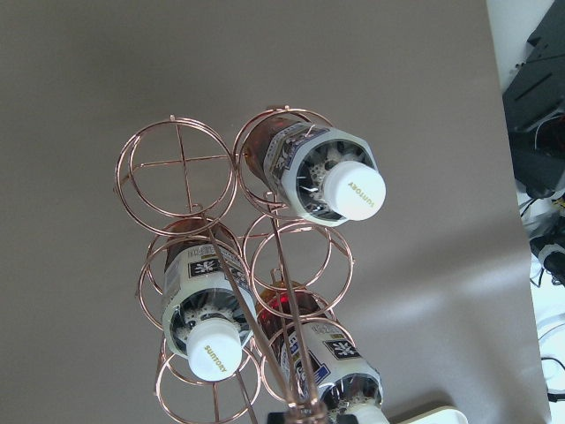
how far between pixel <64, 330> and pixel <442, 238>
Give it in cm. Leave out the unit.
Answer:
48.2
Could you tell me how far apart pixel <325, 76> and pixel <53, 356> really are? Give it in cm. Leave out the unit.
Answer:
46.7
Between pixel <470, 100> and pixel <305, 252>, how far is it? Give it in cm. Leave out the unit.
Answer:
27.0
what is distance of pixel <64, 330> to the camera
Give it in cm. Leave out the unit.
Answer:
49.5
